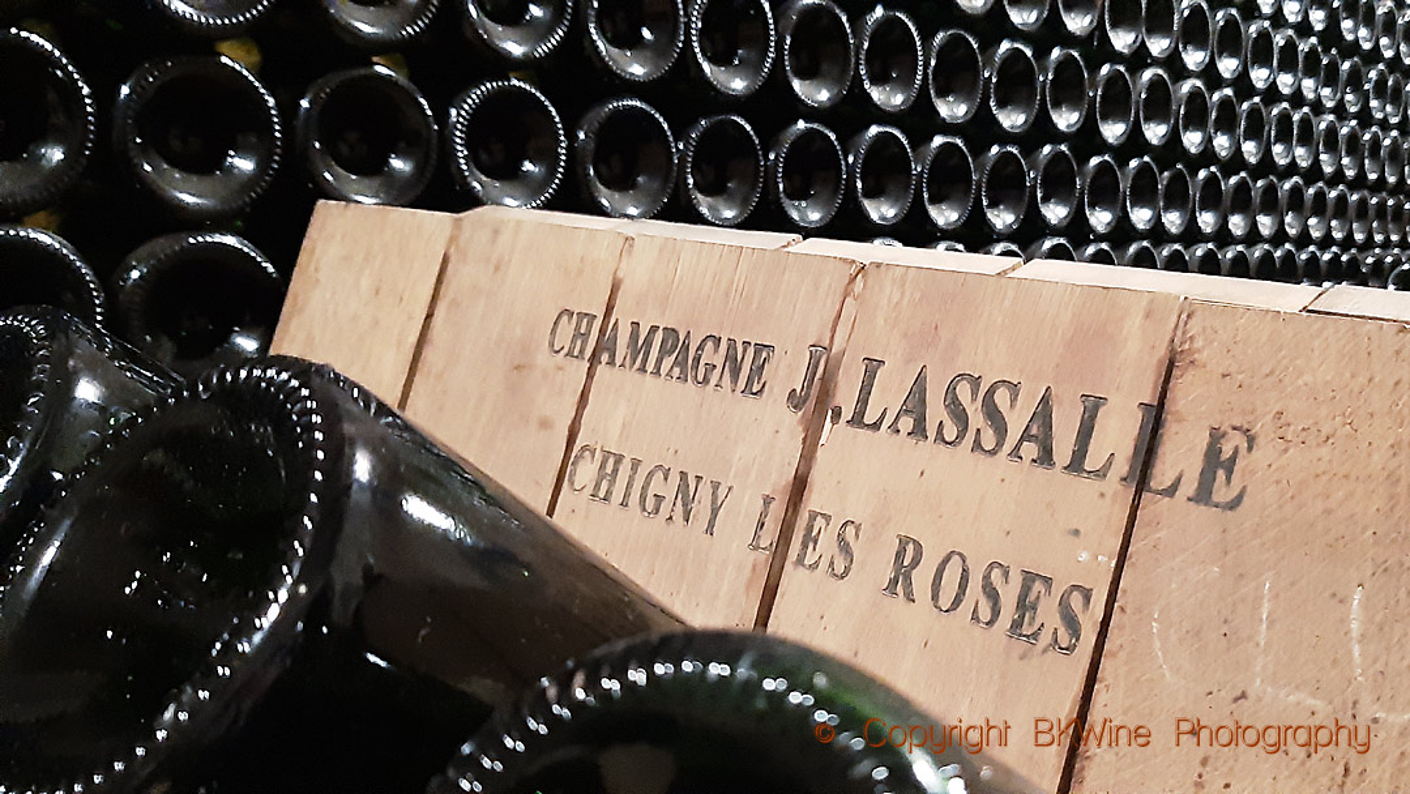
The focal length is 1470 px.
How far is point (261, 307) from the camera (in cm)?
76.3
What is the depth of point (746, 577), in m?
0.528
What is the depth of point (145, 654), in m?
0.344
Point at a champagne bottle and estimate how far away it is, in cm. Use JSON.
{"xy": [197, 301], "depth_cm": 75.5}
